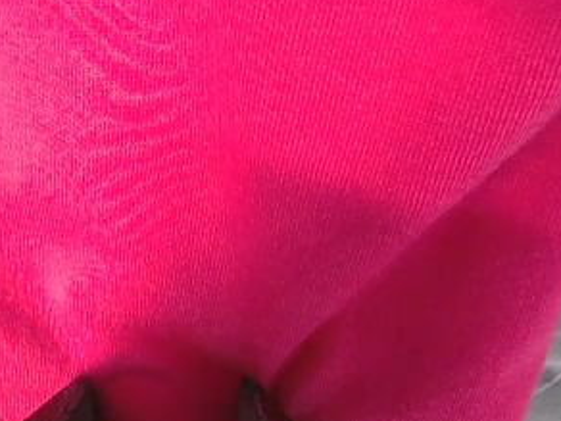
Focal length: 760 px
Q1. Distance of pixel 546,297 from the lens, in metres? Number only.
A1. 0.128

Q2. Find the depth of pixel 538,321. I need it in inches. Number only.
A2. 5.1

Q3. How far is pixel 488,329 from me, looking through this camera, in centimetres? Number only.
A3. 13.0

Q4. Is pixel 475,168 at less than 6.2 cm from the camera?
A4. No.

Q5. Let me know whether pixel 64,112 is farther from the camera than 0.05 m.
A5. Yes.

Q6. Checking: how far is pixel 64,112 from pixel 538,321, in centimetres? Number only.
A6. 8.6

